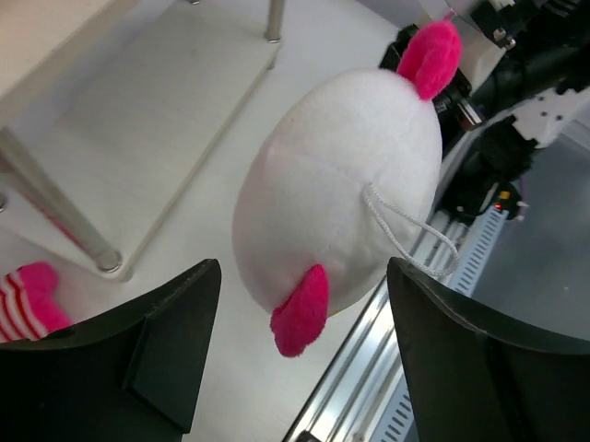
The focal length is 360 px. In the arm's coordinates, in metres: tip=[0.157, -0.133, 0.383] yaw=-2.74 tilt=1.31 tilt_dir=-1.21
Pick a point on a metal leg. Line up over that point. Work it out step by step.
Metal leg: pixel (29, 180)
Where the gripper would land: (302, 267)
Error right in the image ≈ -0.175 m
Error up in the image ≈ 0.081 m
Image right, in the arm's axes = (cos(yaw), sin(yaw)) = (cos(-2.74), sin(-2.74)) = (-0.920, -0.391)
Image up, in the arm's axes = (-sin(yaw), cos(yaw)) = (0.391, -0.920)
Move = error right · image right + error up · image up = -0.175 · (-0.920, -0.391) + 0.081 · (0.391, -0.920) = (0.193, -0.006) m
Goal = tip + move = (0.157, -0.133) + (0.193, -0.006) = (0.350, -0.139) m
Length of the move = √(0.193² + (-0.006)²) = 0.193 m
Already lined up (within 0.02 m)? 0.193 ≥ 0.02, so no
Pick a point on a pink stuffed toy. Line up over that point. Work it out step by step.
Pink stuffed toy: pixel (336, 193)
Where the gripper would land: (302, 267)
Error right in the image ≈ 0.010 m
Error up in the image ≈ 0.021 m
Image right, in the arm's axes = (cos(yaw), sin(yaw)) = (cos(-2.74), sin(-2.74)) = (-0.920, -0.391)
Image up, in the arm's axes = (-sin(yaw), cos(yaw)) = (0.391, -0.920)
Move = error right · image right + error up · image up = 0.010 · (-0.920, -0.391) + 0.021 · (0.391, -0.920) = (-0.001, -0.023) m
Goal = tip + move = (0.157, -0.133) + (-0.001, -0.023) = (0.156, -0.156) m
Length of the move = √((-0.001)² + (-0.023)²) = 0.023 m
Already lined up (within 0.02 m)? 0.023 ≥ 0.02, so no
